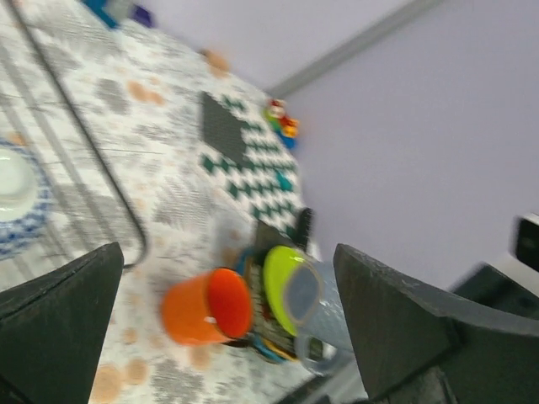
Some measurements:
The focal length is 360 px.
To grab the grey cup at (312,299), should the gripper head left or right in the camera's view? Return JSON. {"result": "right"}
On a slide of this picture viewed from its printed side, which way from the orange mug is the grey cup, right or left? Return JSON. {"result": "right"}
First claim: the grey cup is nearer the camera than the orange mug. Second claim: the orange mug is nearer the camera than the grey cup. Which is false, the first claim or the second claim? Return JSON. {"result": "the second claim"}
